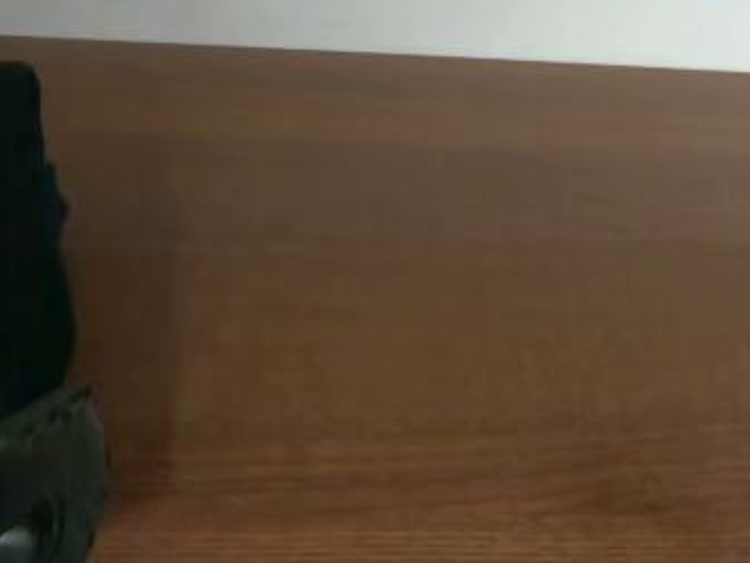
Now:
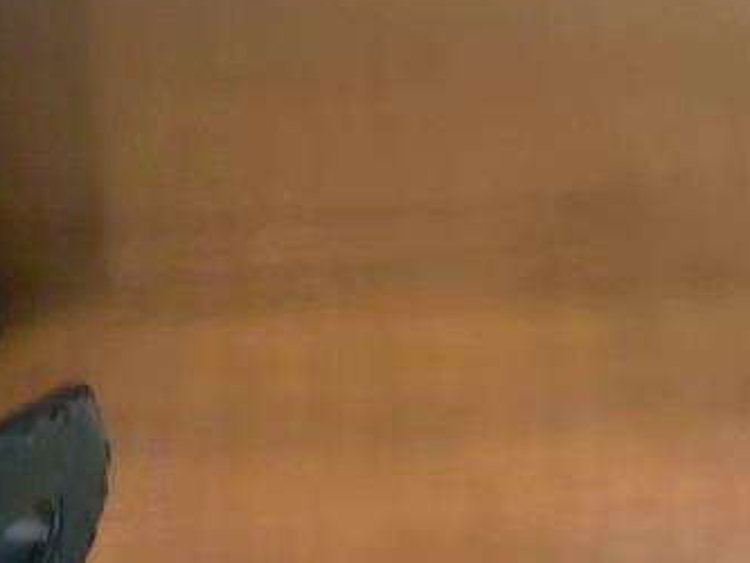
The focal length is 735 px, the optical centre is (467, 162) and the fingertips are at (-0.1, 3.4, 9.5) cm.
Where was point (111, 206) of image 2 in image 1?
[182, 417]
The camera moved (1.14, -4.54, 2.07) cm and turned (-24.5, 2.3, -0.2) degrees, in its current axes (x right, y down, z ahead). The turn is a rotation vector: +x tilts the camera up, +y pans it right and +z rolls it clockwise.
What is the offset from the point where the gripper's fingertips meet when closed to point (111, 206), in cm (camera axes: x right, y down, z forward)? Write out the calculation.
In image 1: (182, 417)
Lens distortion: small
With the camera's turn undone = (182, 417) rotated by (24.5, -2.3, 0.2) degrees = (163, 93)
Parallax in y = 93 − 206 = -113 px
Pixels from centre = 93 − 162 = -69 px
Depth = (focal length × move down − pixels from centre × move ahead) ÷ parallax = (735 × (-4.54) − (-69) × 2.07) ÷ (-113) = (-3336.9 − (-142.83)) ÷ (-113) = -3194.07 ÷ (-113) = 28.3 cm
Right of the camera = (x − centre x) × depth ÷ focal length = (111 − 467) × 28.3 ÷ 735 = -13.7 cm
Down from the camera = (y − centre y) × depth ÷ focal length = (206 − 162) × 28.3 ÷ 735 = 1.7 cm
Offset = (right, down, depth) − fingertips = (-13.7, 1.7, 28.3) − (-0.1, 3.4, 9.5) = (-13.6, -1.7, 18.8) cm
Would the fingertips close on that exact spot? no
